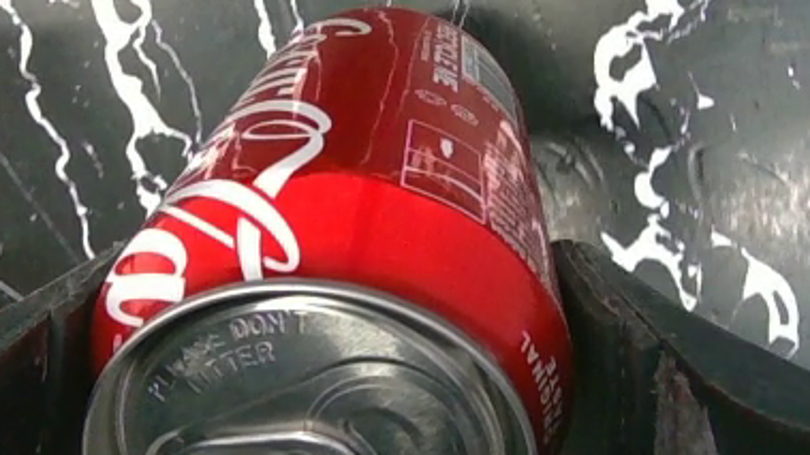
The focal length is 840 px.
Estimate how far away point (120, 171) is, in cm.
27.8
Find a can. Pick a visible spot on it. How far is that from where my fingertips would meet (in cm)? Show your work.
Where the fingertips would meet: pixel (351, 256), depth ≈ 14.9 cm
Can: pixel (325, 419), depth ≈ 9.5 cm
Forward = object depth - fingertip depth = 9.5 - 14.9 = -5.4 cm
Right of the fingertips ≈ 0.0 cm
Down from the fingertips ≈ 1.2 cm
Distance = √(forward² + right² + down²) = √((-5.4)² + 0.0² + 1.2²) = 5.5 cm
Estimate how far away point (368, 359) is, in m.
0.093
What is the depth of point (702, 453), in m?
0.079
